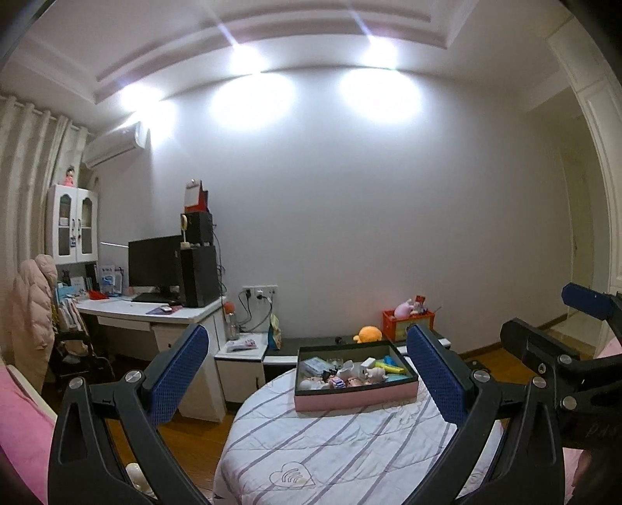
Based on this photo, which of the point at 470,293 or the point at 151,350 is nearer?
the point at 470,293

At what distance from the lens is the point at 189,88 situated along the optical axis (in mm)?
1621

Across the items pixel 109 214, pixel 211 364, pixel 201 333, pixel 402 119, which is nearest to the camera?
pixel 201 333

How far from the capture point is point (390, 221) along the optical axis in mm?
1607

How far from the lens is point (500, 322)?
63.19 inches

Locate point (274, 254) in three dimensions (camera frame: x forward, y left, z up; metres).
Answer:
(1.640, 0.210, 0.009)

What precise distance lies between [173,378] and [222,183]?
1.75 meters

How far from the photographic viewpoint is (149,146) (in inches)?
65.23

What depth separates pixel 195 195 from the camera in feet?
4.57

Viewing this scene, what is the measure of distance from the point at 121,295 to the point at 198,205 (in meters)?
1.20

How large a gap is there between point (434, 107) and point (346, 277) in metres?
1.65

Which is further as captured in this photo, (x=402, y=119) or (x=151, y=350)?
(x=151, y=350)

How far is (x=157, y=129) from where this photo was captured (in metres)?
1.65

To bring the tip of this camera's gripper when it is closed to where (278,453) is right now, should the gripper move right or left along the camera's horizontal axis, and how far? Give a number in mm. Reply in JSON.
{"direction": "left", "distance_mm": 47}

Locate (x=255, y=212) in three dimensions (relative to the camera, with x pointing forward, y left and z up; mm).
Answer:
(1633, 350, 305)

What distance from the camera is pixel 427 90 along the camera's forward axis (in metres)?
1.54

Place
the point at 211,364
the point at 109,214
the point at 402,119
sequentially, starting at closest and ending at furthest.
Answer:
the point at 211,364, the point at 402,119, the point at 109,214

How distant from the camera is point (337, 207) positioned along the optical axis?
1.61 m

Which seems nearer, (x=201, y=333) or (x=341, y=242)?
(x=201, y=333)

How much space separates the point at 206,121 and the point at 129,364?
2.37 m

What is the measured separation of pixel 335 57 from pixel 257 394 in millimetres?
2222

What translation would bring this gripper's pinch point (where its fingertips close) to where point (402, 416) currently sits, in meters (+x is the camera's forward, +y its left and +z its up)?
(0.251, -0.201, -0.295)

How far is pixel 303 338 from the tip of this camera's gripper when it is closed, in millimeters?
1612

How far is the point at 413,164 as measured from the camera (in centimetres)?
158.3

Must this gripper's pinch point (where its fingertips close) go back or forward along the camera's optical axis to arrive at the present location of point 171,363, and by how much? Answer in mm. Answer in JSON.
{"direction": "back", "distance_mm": 51}

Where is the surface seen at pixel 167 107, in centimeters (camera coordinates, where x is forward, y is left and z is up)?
(163.7, 128.6, 138.9)

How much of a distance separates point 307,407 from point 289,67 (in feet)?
7.38
